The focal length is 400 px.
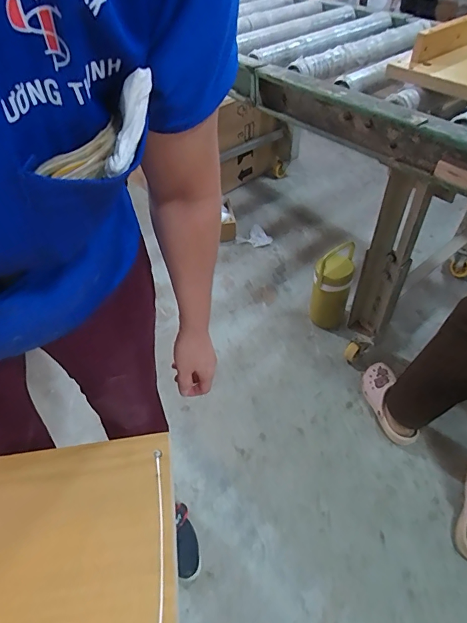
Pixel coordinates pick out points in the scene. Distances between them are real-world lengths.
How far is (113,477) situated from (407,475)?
2.894 feet

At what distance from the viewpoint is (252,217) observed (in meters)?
1.74

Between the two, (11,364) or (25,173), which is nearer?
(25,173)

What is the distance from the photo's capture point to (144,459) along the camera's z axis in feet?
1.43

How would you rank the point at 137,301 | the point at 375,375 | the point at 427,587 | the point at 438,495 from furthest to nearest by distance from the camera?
the point at 375,375 → the point at 438,495 → the point at 427,587 → the point at 137,301

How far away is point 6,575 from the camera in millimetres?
364

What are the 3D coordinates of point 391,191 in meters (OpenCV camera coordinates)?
(0.356, -0.270, 0.910)

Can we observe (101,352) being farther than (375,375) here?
No

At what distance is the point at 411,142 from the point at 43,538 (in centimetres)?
89.4

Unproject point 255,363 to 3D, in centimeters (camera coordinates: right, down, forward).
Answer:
(7.0, 16.9, 129.8)

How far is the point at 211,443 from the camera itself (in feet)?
3.69

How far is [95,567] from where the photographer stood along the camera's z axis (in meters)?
0.36

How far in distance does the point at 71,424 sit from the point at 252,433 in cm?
55.3

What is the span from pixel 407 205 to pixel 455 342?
311 millimetres

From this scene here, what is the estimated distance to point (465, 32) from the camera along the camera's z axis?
828 millimetres

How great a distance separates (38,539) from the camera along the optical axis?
382mm

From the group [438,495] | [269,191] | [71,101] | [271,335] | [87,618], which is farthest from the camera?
[269,191]

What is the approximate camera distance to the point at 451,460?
3.492 ft

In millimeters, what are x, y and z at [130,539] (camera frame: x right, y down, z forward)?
(-96, 213, 377)

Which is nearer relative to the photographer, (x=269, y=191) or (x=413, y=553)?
(x=413, y=553)

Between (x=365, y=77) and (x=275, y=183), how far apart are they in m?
1.05

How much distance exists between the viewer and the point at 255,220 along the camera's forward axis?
172.5cm

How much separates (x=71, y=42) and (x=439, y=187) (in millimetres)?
790
